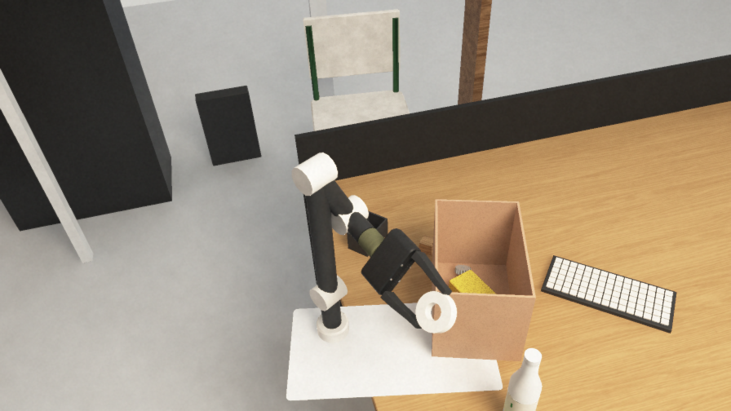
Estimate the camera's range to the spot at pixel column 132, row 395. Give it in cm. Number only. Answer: 202
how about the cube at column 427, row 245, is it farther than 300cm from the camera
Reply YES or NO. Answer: NO
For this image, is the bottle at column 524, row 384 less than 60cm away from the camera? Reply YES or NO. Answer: NO
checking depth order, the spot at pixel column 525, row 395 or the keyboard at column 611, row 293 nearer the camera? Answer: spot at pixel column 525, row 395
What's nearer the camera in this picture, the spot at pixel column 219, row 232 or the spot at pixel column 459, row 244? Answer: spot at pixel column 459, row 244
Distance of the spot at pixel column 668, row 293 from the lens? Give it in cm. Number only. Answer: 138
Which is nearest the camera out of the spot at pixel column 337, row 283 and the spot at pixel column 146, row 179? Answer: spot at pixel column 337, row 283
